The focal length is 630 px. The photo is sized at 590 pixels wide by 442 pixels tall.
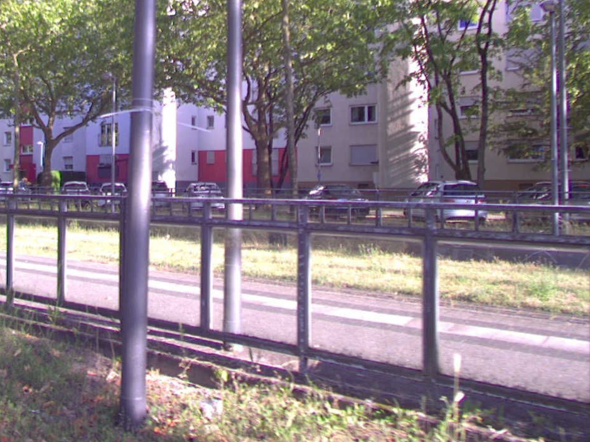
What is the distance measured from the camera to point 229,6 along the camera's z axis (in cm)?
391

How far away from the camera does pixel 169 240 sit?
1473cm

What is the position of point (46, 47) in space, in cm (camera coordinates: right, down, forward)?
(-1094, -744, 2584)

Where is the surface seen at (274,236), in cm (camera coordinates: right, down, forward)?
(-48, 34, 1383)

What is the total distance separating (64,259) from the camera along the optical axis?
33.6ft

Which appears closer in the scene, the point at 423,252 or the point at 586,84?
the point at 423,252

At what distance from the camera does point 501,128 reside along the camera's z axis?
36451 millimetres

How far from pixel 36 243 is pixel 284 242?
211 inches

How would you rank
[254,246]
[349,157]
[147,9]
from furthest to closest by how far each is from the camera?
[349,157], [254,246], [147,9]

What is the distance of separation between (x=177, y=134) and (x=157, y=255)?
37641 millimetres

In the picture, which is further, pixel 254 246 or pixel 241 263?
pixel 254 246

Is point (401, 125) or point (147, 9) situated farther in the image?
point (401, 125)

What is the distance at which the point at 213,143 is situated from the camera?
49.3 m

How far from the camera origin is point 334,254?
12.4 m

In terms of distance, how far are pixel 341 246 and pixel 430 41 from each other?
2048 centimetres

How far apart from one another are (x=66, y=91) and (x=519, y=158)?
2911 centimetres

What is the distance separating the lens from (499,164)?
4109 cm

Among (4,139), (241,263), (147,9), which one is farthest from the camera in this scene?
(4,139)

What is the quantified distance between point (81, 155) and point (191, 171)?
1288 centimetres

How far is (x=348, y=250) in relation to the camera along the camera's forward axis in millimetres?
12789

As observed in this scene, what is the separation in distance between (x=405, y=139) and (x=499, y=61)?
7763mm

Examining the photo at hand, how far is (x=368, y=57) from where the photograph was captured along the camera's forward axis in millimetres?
22306

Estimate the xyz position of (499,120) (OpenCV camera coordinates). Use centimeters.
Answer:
(1219, -605, 4090)
